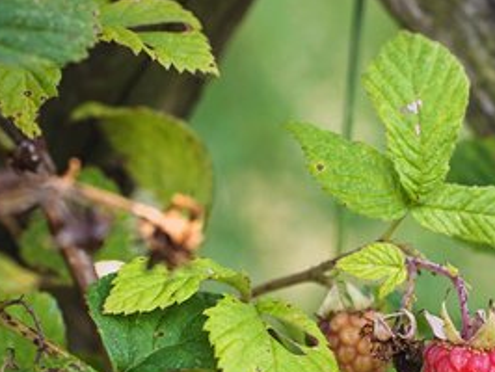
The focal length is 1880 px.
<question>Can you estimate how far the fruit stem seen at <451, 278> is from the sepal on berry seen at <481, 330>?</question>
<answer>1.0 centimeters</answer>
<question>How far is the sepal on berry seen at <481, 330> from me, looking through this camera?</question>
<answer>29.8 centimeters</answer>
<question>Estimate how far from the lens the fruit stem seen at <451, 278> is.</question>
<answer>29.6 centimeters</answer>
